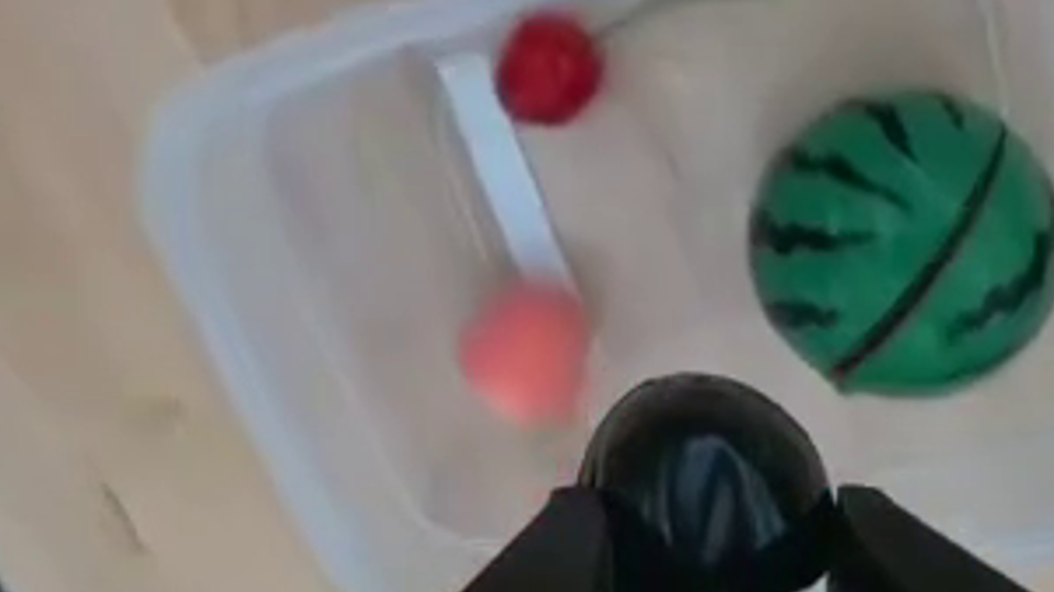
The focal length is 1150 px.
When it comes to actual width, the wider of the striped green ball and the cherry is the striped green ball.
The cherry is the target; the vertical direction the striped green ball needs to travel in the image is up.
Which way the cherry moves to reach the striped green ball, left or right in the image: right.
